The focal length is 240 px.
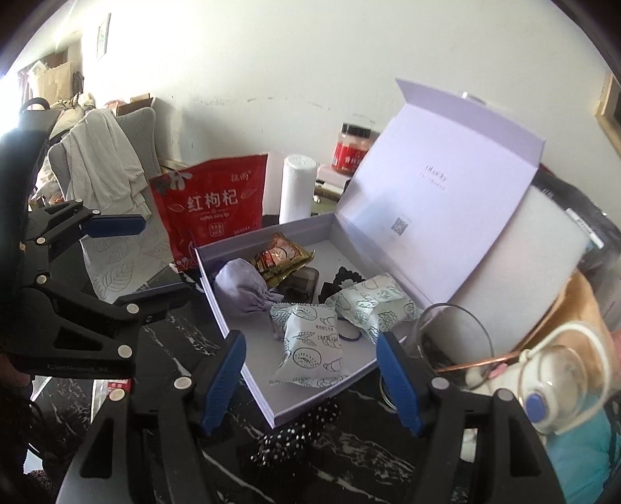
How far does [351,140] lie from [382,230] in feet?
0.765

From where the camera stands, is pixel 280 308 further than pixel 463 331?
Yes

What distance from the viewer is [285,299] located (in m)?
0.309

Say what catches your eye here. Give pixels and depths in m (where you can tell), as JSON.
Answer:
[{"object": "open white box", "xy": [211, 289], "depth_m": 0.243}, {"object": "lavender drawstring pouch", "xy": [243, 289], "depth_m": 0.246}, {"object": "white kettle", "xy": [557, 376]}, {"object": "polka-dot cloth", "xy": [296, 435], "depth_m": 0.172}]

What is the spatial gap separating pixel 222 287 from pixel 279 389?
0.125m

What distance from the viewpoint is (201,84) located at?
2.001 feet

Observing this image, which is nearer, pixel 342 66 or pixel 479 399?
pixel 479 399

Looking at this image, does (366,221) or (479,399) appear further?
(366,221)

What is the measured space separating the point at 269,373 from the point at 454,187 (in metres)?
0.311

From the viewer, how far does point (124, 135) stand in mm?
612

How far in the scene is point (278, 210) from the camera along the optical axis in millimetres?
458

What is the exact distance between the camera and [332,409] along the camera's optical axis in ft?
0.634

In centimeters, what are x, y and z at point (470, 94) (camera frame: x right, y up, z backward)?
(30.0, 30.7, -31.1)

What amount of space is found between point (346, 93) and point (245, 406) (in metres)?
0.582

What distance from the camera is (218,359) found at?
0.084m

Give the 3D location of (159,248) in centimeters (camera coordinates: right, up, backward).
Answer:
(-52.5, 2.2, -73.0)

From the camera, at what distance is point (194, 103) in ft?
2.190

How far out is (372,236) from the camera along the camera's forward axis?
1.112 ft
